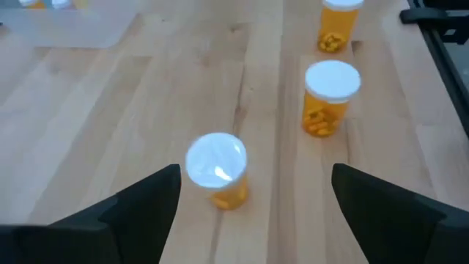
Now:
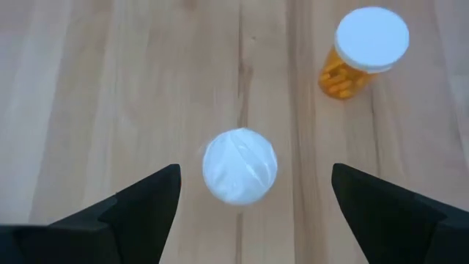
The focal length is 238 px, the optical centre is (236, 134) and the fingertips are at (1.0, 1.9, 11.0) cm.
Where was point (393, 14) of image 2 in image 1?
[348, 65]
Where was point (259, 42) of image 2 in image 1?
[256, 92]
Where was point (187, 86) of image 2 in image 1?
[191, 118]
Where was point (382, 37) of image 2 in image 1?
[340, 78]
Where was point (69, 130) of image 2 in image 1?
[88, 145]
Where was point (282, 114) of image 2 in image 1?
[268, 145]
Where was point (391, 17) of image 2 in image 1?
[346, 66]
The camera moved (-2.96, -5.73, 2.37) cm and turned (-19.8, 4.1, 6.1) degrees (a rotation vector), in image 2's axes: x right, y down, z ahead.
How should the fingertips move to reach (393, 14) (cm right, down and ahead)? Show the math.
Same point in image 1: (348, 65)
Lens distortion: small
With the camera's turn undone = (348, 65) rotated by (19.8, -4.1, -6.1) degrees = (333, -48)
Parallax in y = -48 - 14 = -62 px
Pixels from centre = -48 - 134 = -182 px
Depth = (focal length × move down - pixels from centre × move ahead) / parallax = (238 × (-5.73) - (-182) × 2.37) / (-62) = (-1363.74 - (-431.34)) / (-62) = -932.4 / (-62) = 15.0 cm
Right of the camera ≈ 10.0 cm
Down from the camera ≈ -7.7 cm
From the fingertips = (right, down, depth) - fingertips = (10.0, -7.7, 15.0) - (1.0, 1.9, 11.0) = (9.0, -9.6, 4.0) cm
Between the fingers? no
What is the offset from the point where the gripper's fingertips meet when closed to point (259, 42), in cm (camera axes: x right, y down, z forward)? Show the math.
Same point in image 1: (256, 92)
Lens distortion: small
With the camera's turn undone = (256, 92) rotated by (19.8, -4.1, -6.1) degrees = (230, -3)
Parallax in y = -3 - 42 = -45 px
Pixels from centre = -3 - 134 = -137 px
Depth = (focal length × move down - pixels from centre × move ahead) / parallax = (238 × (-5.73) - (-137) × 2.37) / (-45) = (-1363.74 - (-324.69)) / (-45) = -1039.05 / (-45) = 23.1 cm
Right of the camera = (x - centre x) × depth / focal length = (259 - 236) × 23.1 / 238 = 2.2 cm
Down from the camera = (y - centre y) × depth / focal length = (42 - 134) × 23.1 / 238 = -8.9 cm
From the fingertips = (right, down, depth) - fingertips = (2.2, -8.9, 23.1) - (1.0, 1.9, 11.0) = (1.2, -10.8, 12.1) cm
Between the fingers? no
